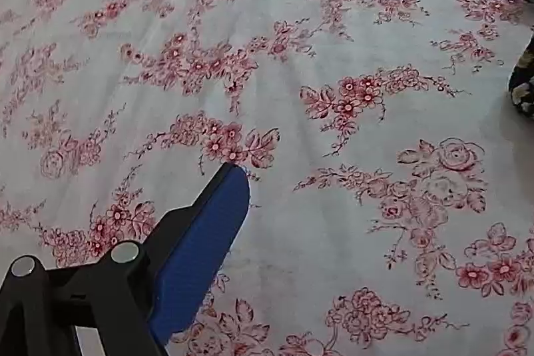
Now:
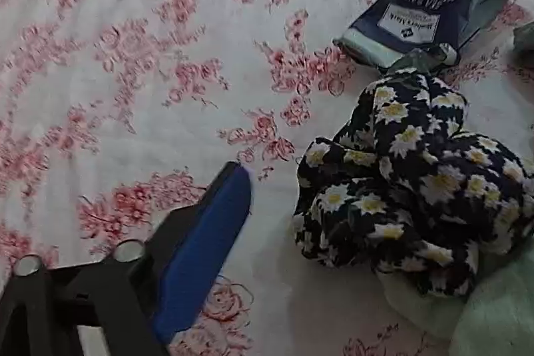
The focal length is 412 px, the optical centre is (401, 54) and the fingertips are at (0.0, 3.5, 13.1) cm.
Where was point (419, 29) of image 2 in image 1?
out of view
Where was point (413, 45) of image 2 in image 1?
out of view
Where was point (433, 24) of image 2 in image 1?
out of view
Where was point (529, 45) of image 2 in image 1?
out of view
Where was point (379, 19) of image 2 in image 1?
out of view
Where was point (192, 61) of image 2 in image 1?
out of view
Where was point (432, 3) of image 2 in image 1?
out of view
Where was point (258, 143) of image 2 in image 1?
[465, 50]
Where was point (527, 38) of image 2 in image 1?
out of view
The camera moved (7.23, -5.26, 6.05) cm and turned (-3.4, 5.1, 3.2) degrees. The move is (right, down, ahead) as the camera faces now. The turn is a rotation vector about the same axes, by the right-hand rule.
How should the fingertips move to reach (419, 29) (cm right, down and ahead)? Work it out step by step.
In image 1: out of view, so can't triangulate
Estimated depth: about 18.4 cm
Right of the camera = (x - centre x) * depth / focal length = (419 - 401) * 18.4 / 412 = 0.8 cm
Down from the camera = (y - centre y) * depth / focal length = (29 - 54) * 18.4 / 412 = -1.1 cm
Offset = (right, down, depth) - fingertips = (0.8, -1.1, 18.4) - (0.0, 3.5, 13.1) = (0.8, -4.6, 5.3) cm
Between the fingers? no
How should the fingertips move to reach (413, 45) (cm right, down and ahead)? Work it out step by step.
In image 1: out of view, so can't triangulate
Estimated depth: about 18.1 cm
Right of the camera = (x - centre x) * depth / focal length = (413 - 401) * 18.1 / 412 = 0.5 cm
Down from the camera = (y - centre y) * depth / focal length = (45 - 54) * 18.1 / 412 = -0.4 cm
Offset = (right, down, depth) - fingertips = (0.5, -0.4, 18.1) - (0.0, 3.5, 13.1) = (0.5, -3.9, 5.0) cm
Between the fingers? no
